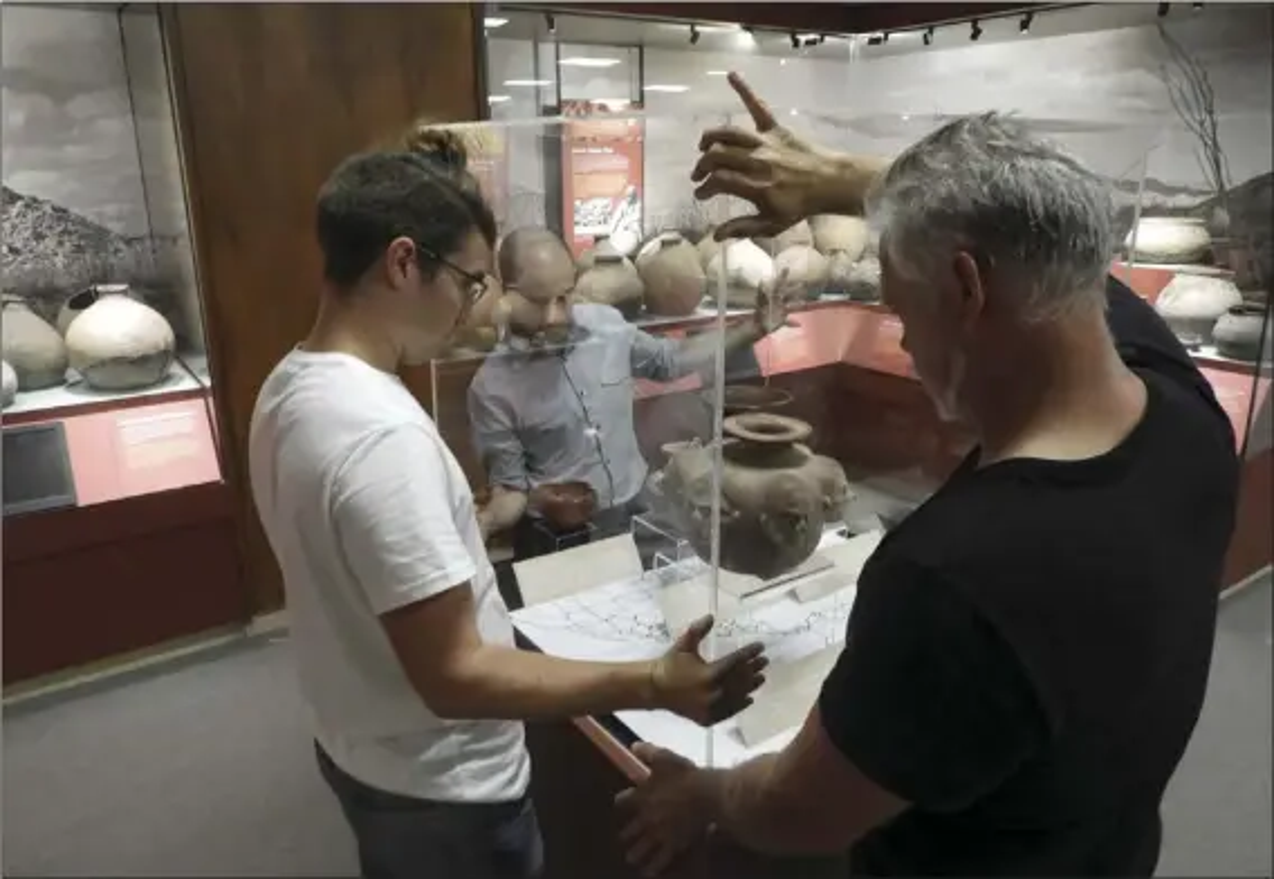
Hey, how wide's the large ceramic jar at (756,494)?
29.8 cm.
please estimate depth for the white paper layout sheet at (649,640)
212.3 cm.
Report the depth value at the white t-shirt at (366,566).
153.0 cm.
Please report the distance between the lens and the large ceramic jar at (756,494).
190.4 cm.
